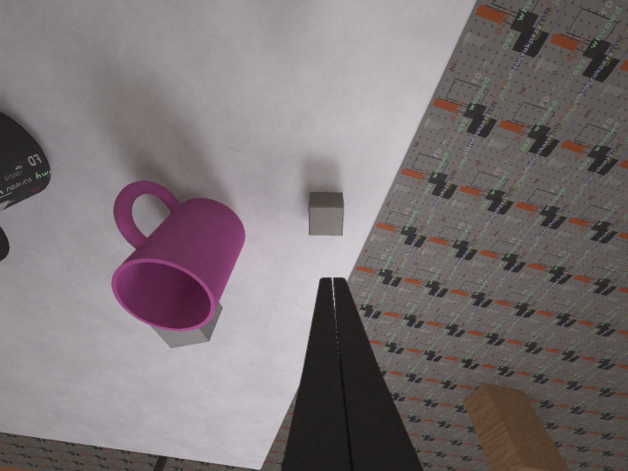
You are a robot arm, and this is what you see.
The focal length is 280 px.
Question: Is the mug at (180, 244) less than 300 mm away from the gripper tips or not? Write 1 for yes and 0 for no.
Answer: 1

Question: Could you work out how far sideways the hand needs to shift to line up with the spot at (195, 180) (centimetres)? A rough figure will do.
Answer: My estimate is 11 cm to the left.

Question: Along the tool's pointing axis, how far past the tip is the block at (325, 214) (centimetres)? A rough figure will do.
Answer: About 7 cm, forward only.

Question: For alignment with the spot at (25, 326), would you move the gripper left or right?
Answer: My answer: left.

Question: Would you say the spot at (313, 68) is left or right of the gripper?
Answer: Going by the photo, left.

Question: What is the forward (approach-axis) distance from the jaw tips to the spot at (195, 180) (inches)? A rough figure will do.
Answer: Something like 4 in.

